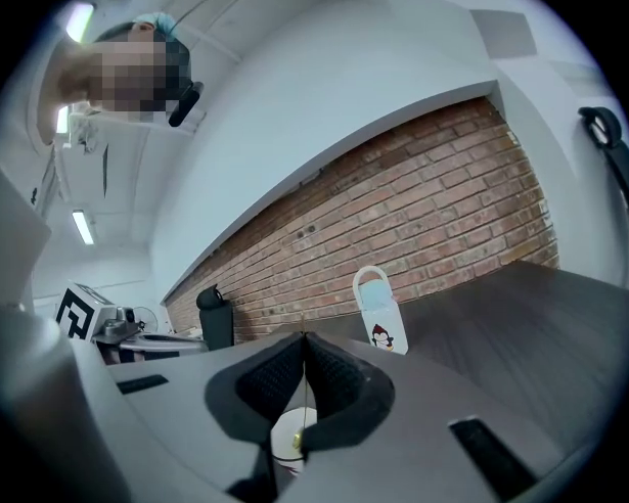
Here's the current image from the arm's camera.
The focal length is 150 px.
Of pixel (345,256) and the bottle @ (378,311), nearest the camera position is the bottle @ (378,311).
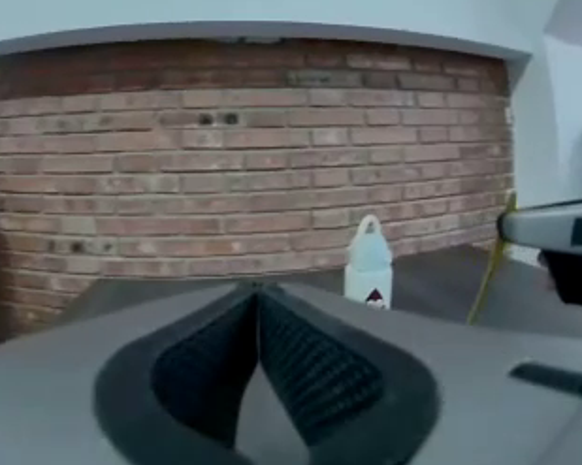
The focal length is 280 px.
Of pixel (307,249) and pixel (149,202), nearest the camera position is pixel (149,202).
